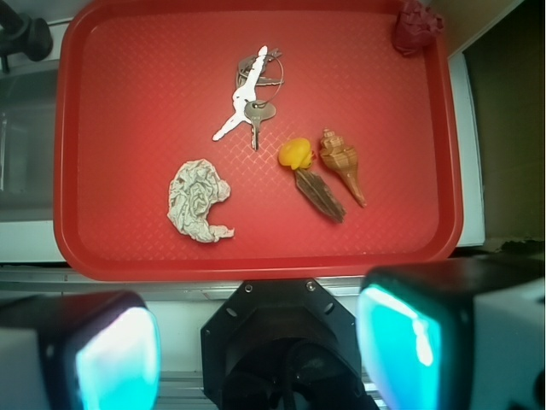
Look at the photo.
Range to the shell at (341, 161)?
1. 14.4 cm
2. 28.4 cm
2. 28.4 cm
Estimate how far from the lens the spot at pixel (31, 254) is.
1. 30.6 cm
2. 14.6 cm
1. 30.6 cm
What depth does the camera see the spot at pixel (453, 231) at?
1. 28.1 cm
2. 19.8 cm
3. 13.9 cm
1. 28.1 cm
